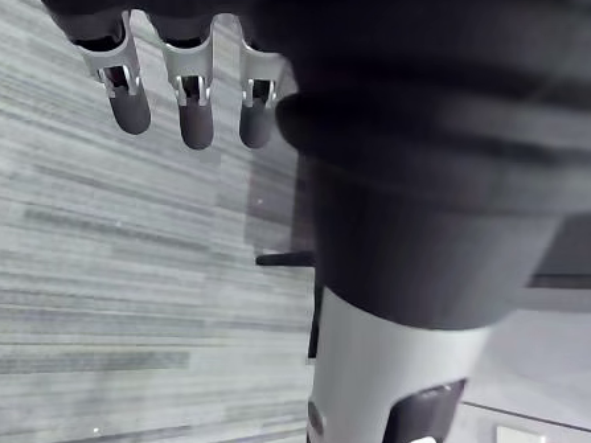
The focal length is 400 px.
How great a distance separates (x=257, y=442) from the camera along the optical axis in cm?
85.3

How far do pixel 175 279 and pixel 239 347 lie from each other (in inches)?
8.27

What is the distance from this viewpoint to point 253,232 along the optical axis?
87.7 centimetres

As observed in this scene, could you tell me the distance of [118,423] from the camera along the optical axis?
651mm

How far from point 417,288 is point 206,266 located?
0.754 metres

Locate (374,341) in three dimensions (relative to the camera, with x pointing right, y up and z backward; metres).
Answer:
(0.013, -0.020, -0.069)

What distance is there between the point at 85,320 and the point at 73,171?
9.22 inches

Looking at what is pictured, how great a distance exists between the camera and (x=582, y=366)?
2.771 ft

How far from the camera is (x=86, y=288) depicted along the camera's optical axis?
61.7 cm

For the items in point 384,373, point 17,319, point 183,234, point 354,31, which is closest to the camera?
point 354,31

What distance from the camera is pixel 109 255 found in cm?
64.4

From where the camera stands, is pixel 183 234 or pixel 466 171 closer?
pixel 466 171

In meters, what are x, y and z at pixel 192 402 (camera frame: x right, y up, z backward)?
(-0.193, -0.332, -0.751)

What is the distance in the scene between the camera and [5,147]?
0.540 metres

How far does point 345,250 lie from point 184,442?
80.6 centimetres

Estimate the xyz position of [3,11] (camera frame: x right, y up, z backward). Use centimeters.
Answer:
(-42.8, 30.7, -54.1)

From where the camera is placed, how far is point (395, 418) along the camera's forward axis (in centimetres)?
7.6

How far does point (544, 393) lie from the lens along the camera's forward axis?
2.897 ft

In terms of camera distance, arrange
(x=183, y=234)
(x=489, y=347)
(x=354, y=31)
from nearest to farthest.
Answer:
(x=354, y=31) < (x=183, y=234) < (x=489, y=347)

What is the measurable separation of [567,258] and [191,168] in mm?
606

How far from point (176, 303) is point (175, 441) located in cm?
23.7

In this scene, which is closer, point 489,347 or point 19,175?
point 19,175
